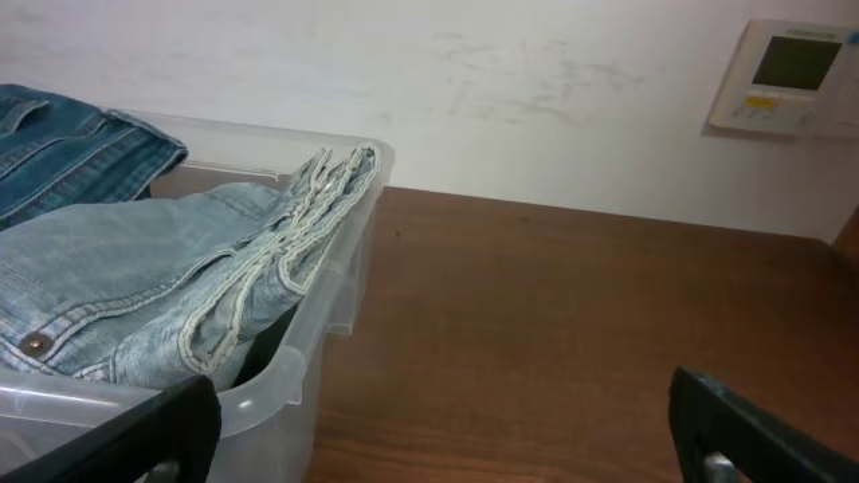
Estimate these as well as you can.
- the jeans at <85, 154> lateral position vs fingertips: Left 0.241m
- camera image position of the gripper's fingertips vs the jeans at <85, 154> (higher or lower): Lower
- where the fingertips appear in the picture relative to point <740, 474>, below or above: Above
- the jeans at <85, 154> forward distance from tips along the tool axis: 0.227m
